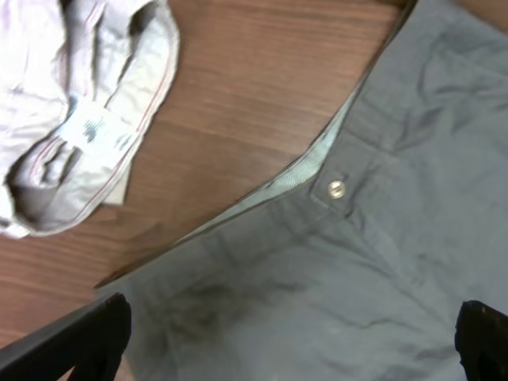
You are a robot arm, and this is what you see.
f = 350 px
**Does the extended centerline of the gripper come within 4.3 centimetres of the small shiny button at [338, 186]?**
nope

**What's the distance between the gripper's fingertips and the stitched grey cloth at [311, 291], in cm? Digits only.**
23.5

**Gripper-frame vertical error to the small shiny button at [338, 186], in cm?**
down: 6.7

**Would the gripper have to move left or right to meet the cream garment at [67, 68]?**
left

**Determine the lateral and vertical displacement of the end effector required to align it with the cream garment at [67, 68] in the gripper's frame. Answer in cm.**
left: 17.9; up: 4.2

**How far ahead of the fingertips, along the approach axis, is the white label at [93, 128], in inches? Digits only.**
8.0

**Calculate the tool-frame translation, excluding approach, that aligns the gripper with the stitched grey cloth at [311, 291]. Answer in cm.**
right: 1.6; down: 15.3

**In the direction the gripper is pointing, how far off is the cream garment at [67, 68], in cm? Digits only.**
21.2

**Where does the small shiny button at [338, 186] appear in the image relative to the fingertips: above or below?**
above

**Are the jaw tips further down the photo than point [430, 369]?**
nope

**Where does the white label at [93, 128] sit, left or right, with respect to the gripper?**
left

